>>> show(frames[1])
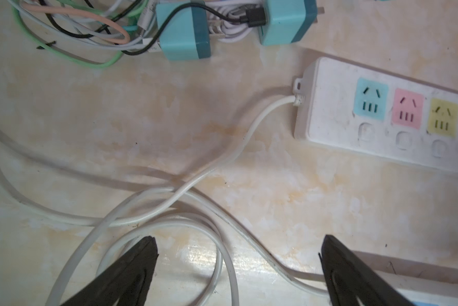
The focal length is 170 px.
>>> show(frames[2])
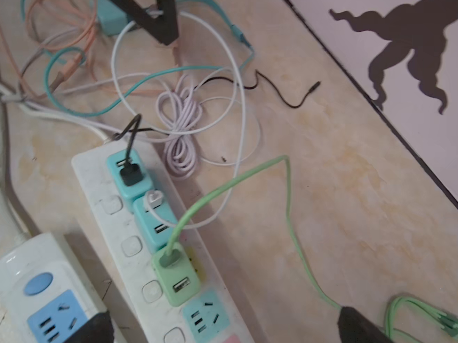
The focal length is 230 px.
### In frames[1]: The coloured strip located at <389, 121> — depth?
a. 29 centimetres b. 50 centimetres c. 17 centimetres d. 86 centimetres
c

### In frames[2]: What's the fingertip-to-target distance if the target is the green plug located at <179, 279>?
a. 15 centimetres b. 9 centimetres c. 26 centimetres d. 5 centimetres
b

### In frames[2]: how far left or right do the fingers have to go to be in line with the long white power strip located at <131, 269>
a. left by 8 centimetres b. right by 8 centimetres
a

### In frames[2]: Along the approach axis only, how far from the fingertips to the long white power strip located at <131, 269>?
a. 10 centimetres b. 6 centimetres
a

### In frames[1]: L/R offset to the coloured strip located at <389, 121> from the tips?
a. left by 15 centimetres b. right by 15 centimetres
b

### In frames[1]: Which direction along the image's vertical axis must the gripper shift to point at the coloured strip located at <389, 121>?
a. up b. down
a

